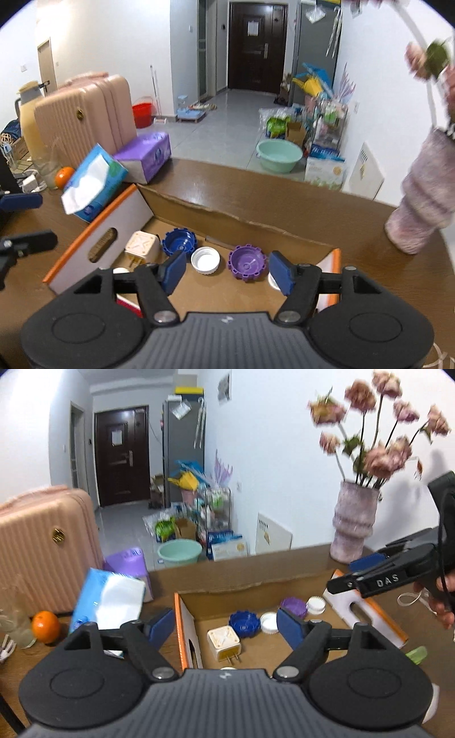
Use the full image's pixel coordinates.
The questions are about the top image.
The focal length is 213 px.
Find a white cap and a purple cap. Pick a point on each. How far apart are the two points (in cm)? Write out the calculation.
White cap: pixel (205, 260), depth ≈ 29.6 cm
Purple cap: pixel (246, 261), depth ≈ 28.9 cm
Gap in the image plane ≈ 5.8 cm
Depth gap = 29.6 - 28.9 = 0.7 cm
Total distance = sqrt(gap in the image plane^2 + depth gap^2) = sqrt(5.8^2 + 0.7^2) = 5.8 cm
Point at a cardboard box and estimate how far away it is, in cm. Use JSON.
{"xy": [236, 221], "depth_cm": 29.0}
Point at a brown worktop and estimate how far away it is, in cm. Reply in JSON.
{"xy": [256, 198], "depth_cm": 41.7}
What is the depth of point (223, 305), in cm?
25.7
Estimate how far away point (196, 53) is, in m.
2.569
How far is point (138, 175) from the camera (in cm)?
42.6
